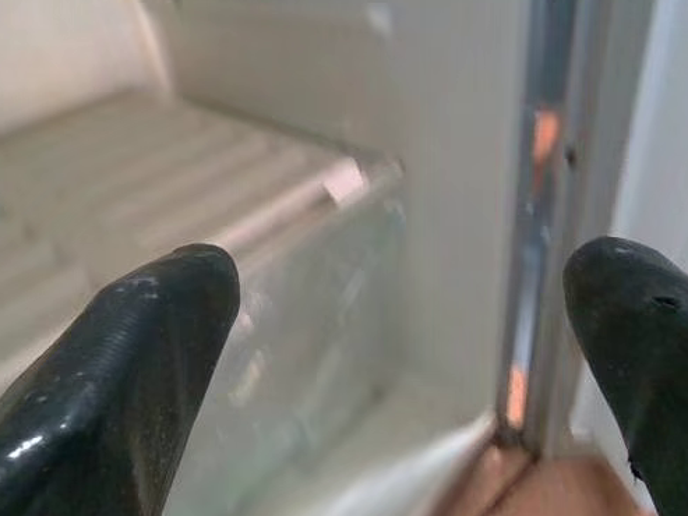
**Question:** How do the spot at (x=543, y=494) and the spot at (x=374, y=193) compare, which is closer to the camera?
**Answer:** I'd say the spot at (x=374, y=193).

**Question:** Depth estimate for the spot at (x=397, y=155), please. Use inches.
**Answer:** The depth is 14.8 inches.

**Question:** Please tell me the depth of the spot at (x=300, y=472) as seen from the camera. Use inches.
**Answer:** 18.0 inches or so.

**Question:** Figure out whether the spot at (x=653, y=310) or the crisper @ (x=321, y=334) is nearer the camera.
**Answer:** It looks like the spot at (x=653, y=310) is nearer.

**Question:** Is the spot at (x=184, y=359) nearer than 7 inches to the camera or not? Yes or no?
**Answer:** Yes

